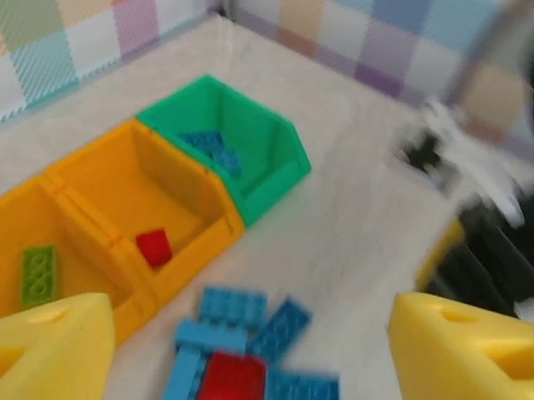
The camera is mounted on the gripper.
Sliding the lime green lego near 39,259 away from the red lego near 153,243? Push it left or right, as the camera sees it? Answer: Left.
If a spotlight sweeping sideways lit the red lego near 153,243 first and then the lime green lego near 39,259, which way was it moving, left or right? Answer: Left.
